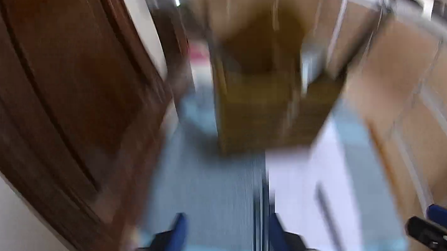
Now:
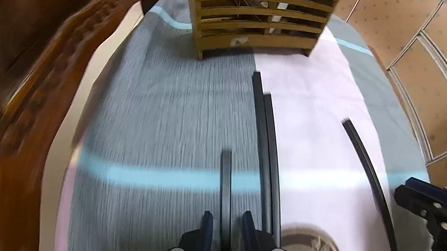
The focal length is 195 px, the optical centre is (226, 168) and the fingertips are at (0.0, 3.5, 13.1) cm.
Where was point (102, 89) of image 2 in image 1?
[148, 181]
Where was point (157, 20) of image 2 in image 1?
[190, 127]
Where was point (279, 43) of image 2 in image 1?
[285, 141]
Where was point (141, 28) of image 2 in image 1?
[178, 134]
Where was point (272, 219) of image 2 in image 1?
out of view
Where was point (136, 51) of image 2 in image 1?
[174, 152]
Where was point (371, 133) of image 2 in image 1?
[351, 213]
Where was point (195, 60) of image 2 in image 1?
[219, 158]
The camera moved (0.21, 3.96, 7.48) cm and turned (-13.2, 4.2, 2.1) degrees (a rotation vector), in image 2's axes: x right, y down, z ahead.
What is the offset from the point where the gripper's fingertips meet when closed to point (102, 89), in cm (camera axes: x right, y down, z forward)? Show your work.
Match in image 1: (148, 181)
Lens distortion: too large to triangulate
Depth by eye ≈ 14.5 cm
Right of the camera ≈ -11.7 cm
Down from the camera ≈ -7.5 cm
Offset = (right, down, depth) - fingertips = (-11.7, -7.5, 14.5) - (0.0, 3.5, 13.1) = (-11.7, -11.0, 1.4) cm
Between the fingers? no
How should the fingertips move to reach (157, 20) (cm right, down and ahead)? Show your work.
Match in image 1: (190, 127)
Lens distortion: too large to triangulate
Depth by eye ≈ 18.3 cm
Right of the camera ≈ -8.9 cm
Down from the camera ≈ -19.1 cm
Offset = (right, down, depth) - fingertips = (-8.9, -19.1, 18.3) - (0.0, 3.5, 13.1) = (-8.9, -22.6, 5.2) cm
Between the fingers? no
